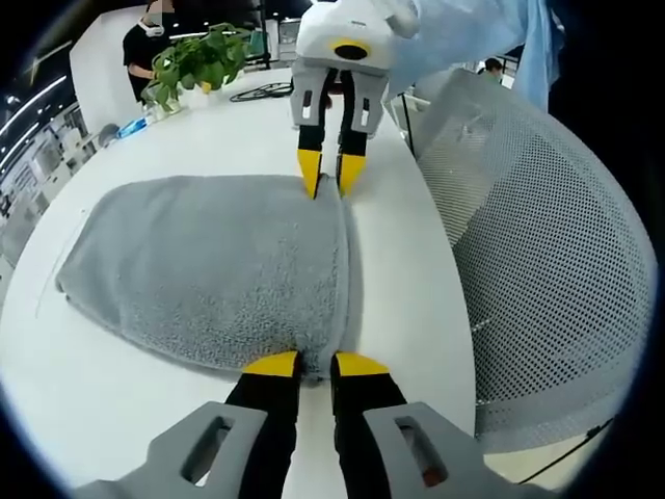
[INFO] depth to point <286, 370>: 8.6 centimetres.
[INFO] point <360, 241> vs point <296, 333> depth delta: 5.8 centimetres.
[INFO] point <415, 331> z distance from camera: 13.2 centimetres.
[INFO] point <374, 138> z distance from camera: 30.7 centimetres.
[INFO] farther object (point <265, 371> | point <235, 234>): Point <235, 234>.
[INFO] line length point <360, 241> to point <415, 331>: 8.3 centimetres.
